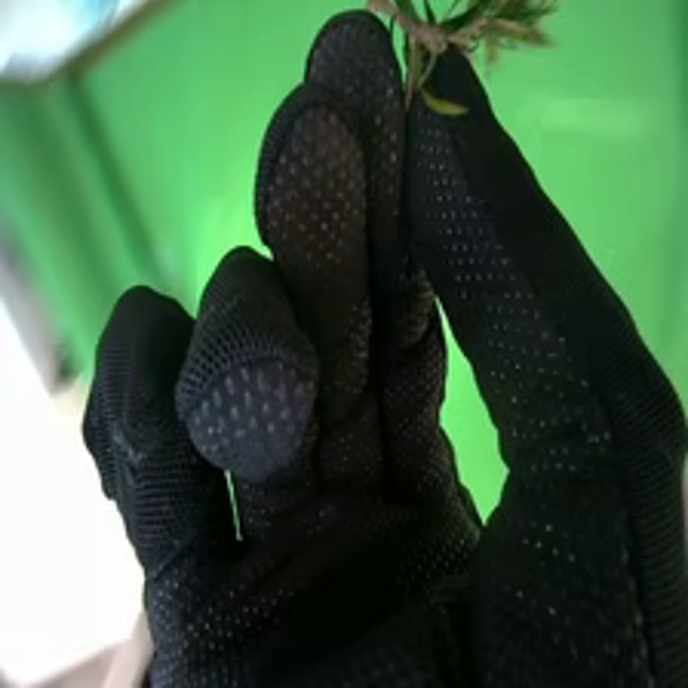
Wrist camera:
Prompt: What depth does the camera see the surface at x=195, y=526 at? Reply in plain English.
Response: From the lens, the surface at x=195, y=526 is about 3.3 inches away.

Prompt: Tell me how far into the scene the surface at x=164, y=594 sits, measured from the camera. Reply in plain English.
Response: The surface at x=164, y=594 appears at a camera distance of 3.3 inches.

Prompt: What depth does the camera see the surface at x=210, y=618 at? Reply in plain English.
Response: The z-distance from the camera to the surface at x=210, y=618 is 3.1 inches.

Prompt: Next, the distance between the surface at x=158, y=600 and the surface at x=195, y=560. Reply in plain English.
Response: The surface at x=158, y=600 and the surface at x=195, y=560 sit about 0.4 inches from each other.

